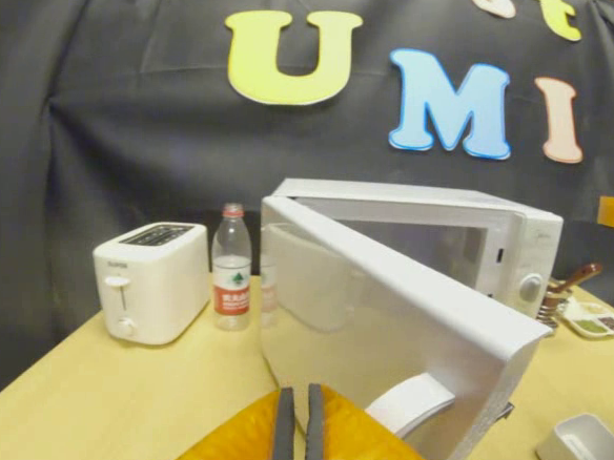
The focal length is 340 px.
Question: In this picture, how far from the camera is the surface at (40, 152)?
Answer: Maybe 26.2 in.

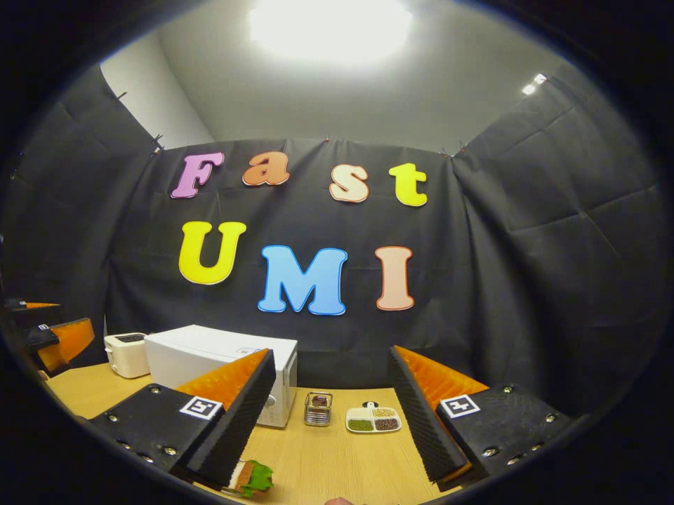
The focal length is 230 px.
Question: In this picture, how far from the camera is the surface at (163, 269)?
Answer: Maybe 32.6 in.

